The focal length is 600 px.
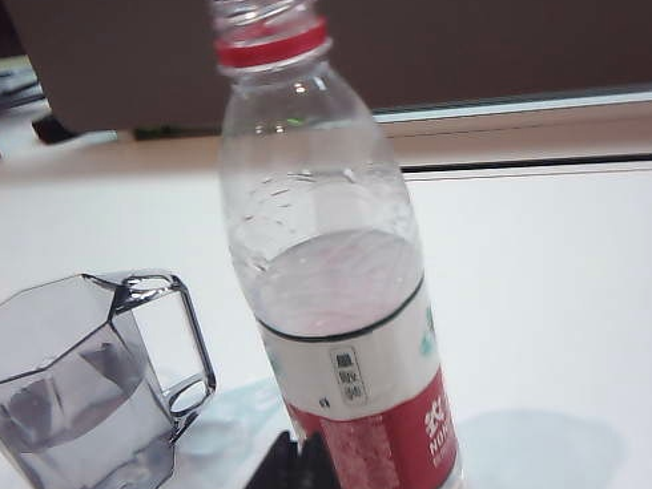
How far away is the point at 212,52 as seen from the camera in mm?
726

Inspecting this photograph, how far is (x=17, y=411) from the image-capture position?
10.15 inches

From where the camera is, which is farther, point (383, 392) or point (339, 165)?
point (383, 392)

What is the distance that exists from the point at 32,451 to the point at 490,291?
0.269m

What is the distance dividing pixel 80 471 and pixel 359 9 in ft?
1.688

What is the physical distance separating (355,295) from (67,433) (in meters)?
0.162

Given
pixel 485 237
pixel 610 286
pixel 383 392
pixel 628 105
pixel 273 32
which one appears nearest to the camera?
pixel 273 32

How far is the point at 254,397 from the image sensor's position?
36.2cm

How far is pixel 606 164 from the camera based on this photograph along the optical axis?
19.72 inches

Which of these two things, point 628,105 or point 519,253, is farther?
point 628,105

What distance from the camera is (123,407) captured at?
0.289m

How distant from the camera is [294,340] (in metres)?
0.197

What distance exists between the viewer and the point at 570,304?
1.193 feet

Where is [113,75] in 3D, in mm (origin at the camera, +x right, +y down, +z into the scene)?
(-276, -221, 800)

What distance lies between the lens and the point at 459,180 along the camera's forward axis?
1.764ft

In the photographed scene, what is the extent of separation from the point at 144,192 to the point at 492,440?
19.95 inches

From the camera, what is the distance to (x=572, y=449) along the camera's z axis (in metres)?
0.280

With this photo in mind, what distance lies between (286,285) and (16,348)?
188 mm

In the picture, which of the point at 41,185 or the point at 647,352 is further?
the point at 41,185

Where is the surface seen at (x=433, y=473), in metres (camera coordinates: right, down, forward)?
(0.041, 0.088, 0.233)

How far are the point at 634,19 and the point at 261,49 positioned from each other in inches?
20.41

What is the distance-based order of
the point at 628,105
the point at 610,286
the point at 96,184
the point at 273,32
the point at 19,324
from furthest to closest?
1. the point at 96,184
2. the point at 628,105
3. the point at 610,286
4. the point at 19,324
5. the point at 273,32

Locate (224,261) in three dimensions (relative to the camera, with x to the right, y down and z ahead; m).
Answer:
(-0.084, 0.014, 0.509)
